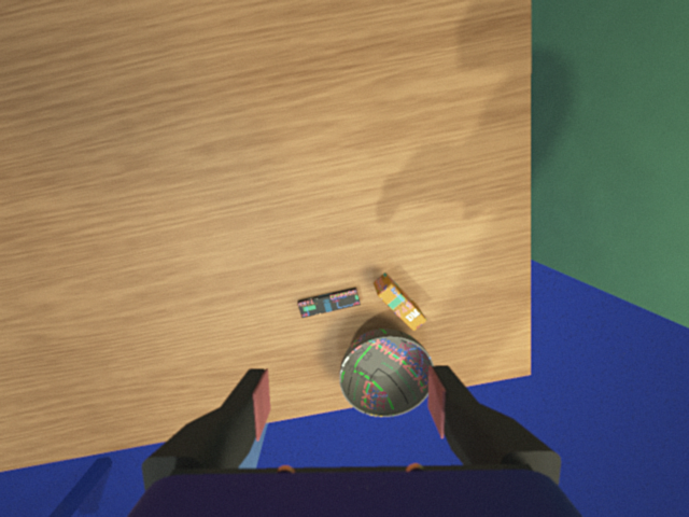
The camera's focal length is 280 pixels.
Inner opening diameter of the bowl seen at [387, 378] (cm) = 10
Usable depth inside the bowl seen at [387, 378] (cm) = 4
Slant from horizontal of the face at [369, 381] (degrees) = 44
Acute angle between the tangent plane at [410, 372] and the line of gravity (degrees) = 42
